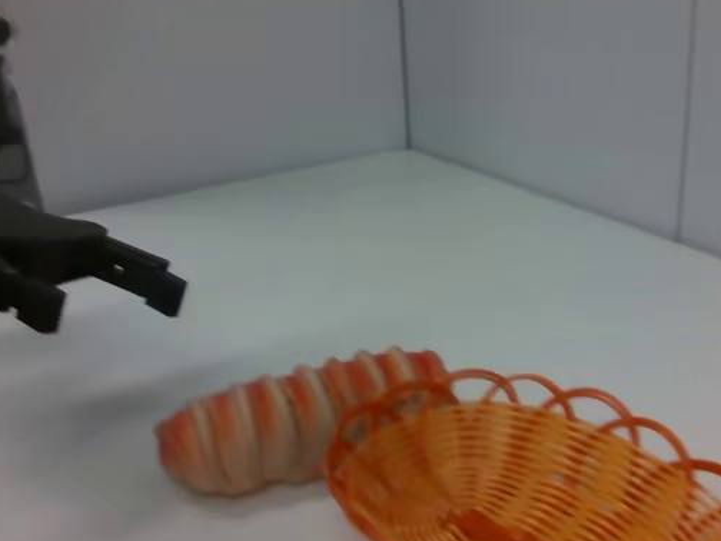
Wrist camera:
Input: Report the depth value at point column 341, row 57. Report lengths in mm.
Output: 912 mm.
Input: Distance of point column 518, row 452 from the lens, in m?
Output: 0.352 m.
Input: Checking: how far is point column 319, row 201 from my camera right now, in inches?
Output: 32.2 in.
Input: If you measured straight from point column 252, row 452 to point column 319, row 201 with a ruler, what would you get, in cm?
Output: 46.4 cm.
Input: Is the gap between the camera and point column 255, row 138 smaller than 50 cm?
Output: No.
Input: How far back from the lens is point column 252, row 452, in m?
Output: 0.379 m.
